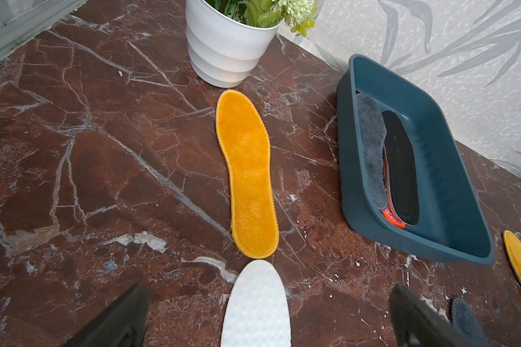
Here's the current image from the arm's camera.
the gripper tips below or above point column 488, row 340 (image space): above
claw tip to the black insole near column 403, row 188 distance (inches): 14.8
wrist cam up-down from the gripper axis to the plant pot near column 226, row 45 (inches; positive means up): 3.0
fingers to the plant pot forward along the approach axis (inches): 10.6
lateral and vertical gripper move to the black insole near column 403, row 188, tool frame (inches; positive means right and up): 8.7, -5.0
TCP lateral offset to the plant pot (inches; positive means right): -2.2
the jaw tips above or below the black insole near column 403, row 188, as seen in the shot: below
